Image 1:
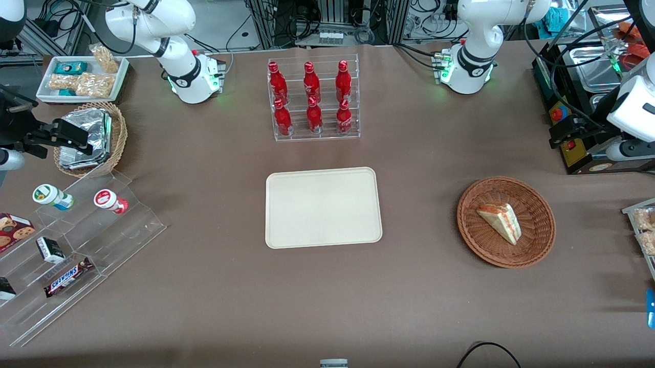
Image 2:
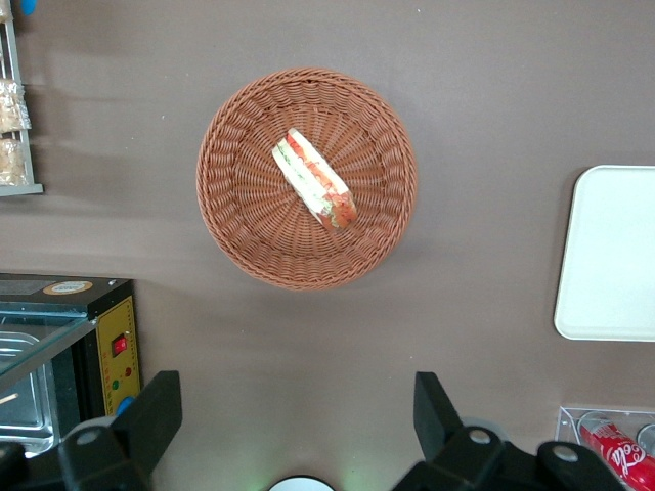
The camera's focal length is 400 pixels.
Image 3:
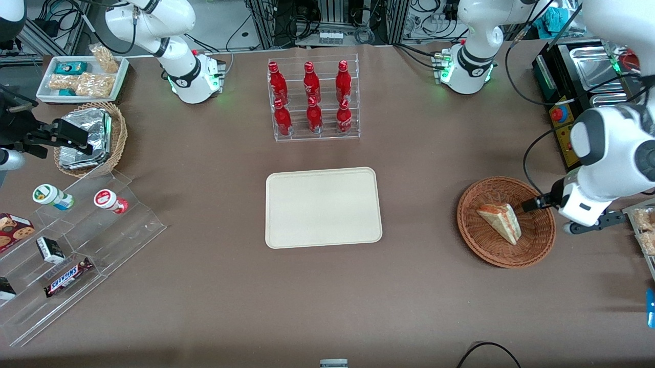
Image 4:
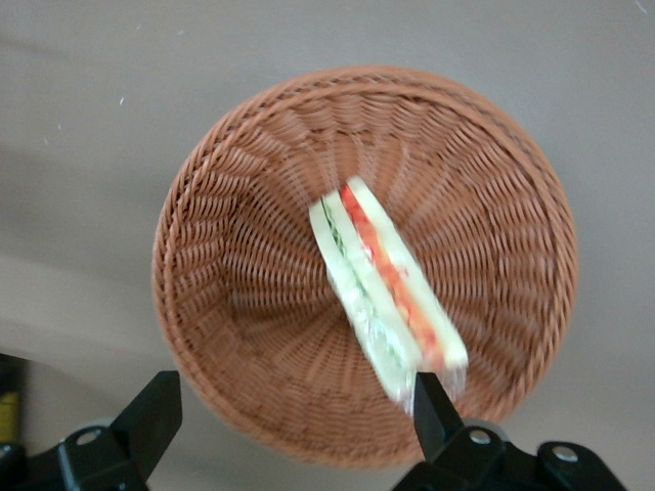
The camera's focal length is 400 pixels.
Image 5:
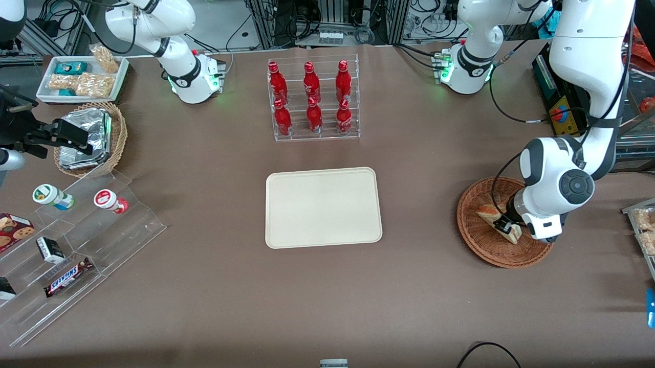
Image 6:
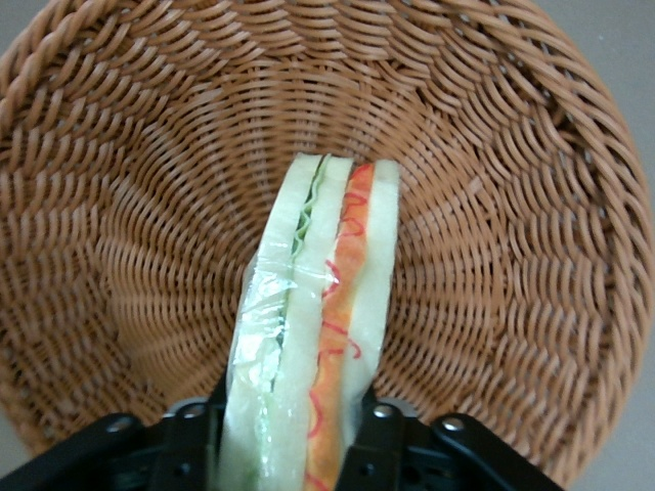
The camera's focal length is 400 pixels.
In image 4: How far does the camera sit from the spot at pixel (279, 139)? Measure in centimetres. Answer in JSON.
{"estimate_cm": 28.0}
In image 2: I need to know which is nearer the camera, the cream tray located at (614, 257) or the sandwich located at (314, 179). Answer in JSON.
{"estimate": "sandwich"}
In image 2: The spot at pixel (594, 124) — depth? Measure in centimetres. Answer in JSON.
{"estimate_cm": 54.7}
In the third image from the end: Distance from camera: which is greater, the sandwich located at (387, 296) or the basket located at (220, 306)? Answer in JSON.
{"estimate": "basket"}
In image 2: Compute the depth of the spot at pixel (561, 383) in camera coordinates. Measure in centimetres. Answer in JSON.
{"estimate_cm": 63.9}
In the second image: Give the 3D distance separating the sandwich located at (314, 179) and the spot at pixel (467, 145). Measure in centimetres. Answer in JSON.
{"estimate_cm": 23.5}
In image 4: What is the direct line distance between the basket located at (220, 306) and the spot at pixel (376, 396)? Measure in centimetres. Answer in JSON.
{"estimate_cm": 15.2}
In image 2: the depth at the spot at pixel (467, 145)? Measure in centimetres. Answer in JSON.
{"estimate_cm": 56.0}
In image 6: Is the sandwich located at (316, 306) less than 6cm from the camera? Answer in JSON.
{"estimate": false}
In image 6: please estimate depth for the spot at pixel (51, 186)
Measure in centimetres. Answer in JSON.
{"estimate_cm": 18.8}
